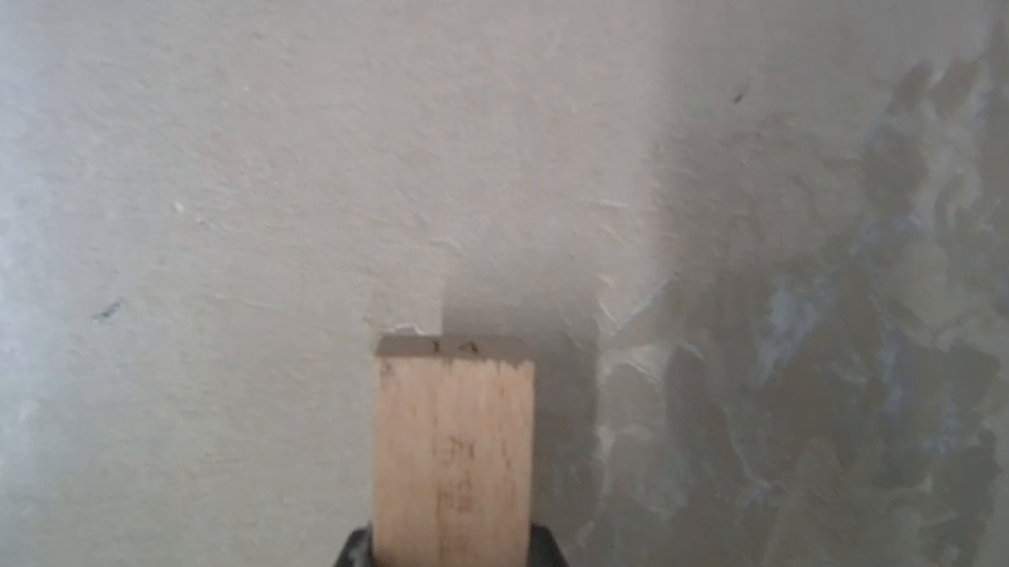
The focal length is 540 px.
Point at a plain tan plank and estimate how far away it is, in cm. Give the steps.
Pixel: (457, 386)
Opposite edges: (372, 541), (527, 547)
Span in the image = √((527 - 372)² + (547 - 541)²) = 155 px
Physical span ≈ 2.4 cm
Distance = focal length × physical span / span in the image = 540 × 2.4 / 155 = 8.4 cm
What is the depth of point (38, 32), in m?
0.098
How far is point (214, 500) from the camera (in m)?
0.111
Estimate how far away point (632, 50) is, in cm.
11.8
